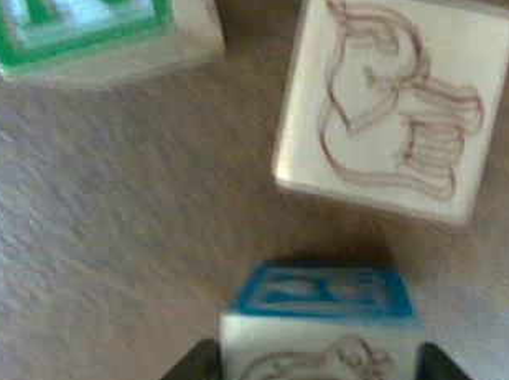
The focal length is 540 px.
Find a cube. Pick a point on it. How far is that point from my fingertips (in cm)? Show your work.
Where the fingertips would meet: at (313, 368), depth ~ 9.5 cm
Cube: at (402, 50), depth ~ 7.7 cm
Ahead = object depth - fingertip depth = 7.7 - 9.5 = -1.8 cm
Right of the fingertips ~ 1.3 cm
Down from the fingertips ~ -5.3 cm
Total distance = sqrt(ahead**2 + right**2 + down**2) = sqrt((-1.8)**2 + 1.3**2 + (-5.3)**2) = 5.7 cm
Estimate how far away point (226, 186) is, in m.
0.112
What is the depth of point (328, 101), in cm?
7.9
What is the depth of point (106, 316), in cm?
11.6
